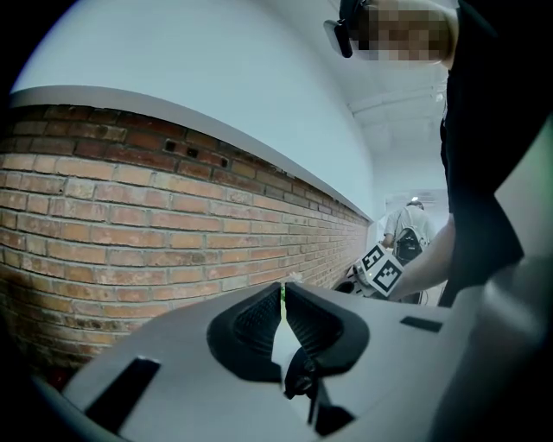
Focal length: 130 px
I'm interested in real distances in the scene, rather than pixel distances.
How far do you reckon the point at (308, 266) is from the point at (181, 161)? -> about 89.4 centimetres
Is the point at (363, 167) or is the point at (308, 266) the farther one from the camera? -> the point at (363, 167)
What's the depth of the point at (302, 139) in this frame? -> about 55.3 centimetres
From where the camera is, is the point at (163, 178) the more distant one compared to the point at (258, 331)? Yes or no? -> yes
